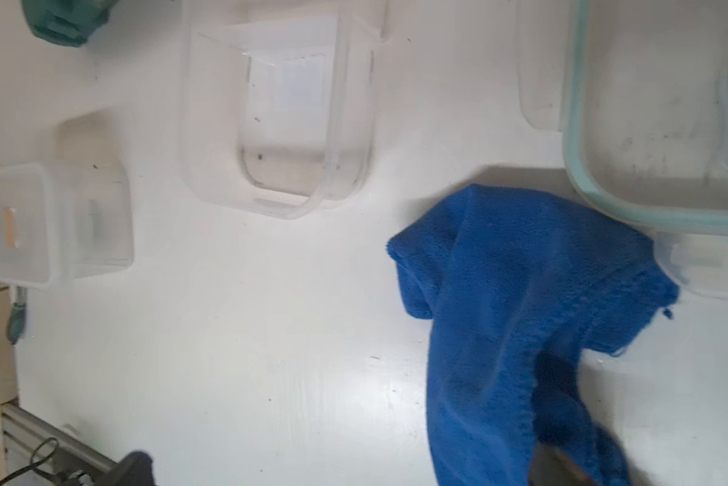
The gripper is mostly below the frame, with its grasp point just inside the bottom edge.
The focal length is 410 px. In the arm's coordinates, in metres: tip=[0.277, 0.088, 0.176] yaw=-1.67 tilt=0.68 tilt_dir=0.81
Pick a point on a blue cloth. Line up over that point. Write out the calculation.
Blue cloth: at (500, 329)
Spot straight below the gripper: (473, 341)
Offset right in the picture ≈ 0.012 m
Offset up in the picture ≈ 0.007 m
Picture right, in the arm's axes = (cos(yaw), sin(yaw)) = (cos(-1.67), sin(-1.67)) = (-0.099, -0.995)
Picture up, in the arm's axes = (-sin(yaw), cos(yaw)) = (0.995, -0.099)
Move = offset right · picture right + offset up · picture up = 0.012 · (-0.099, -0.995) + 0.007 · (0.995, -0.099) = (0.006, -0.013) m
Target = tip + move = (0.277, 0.088) + (0.006, -0.013) = (0.283, 0.075) m
Distance to move = √(0.006² + (-0.013)²) = 0.014 m
Already lined up (within 0.02 m)? 0.014 < 0.02, so yes
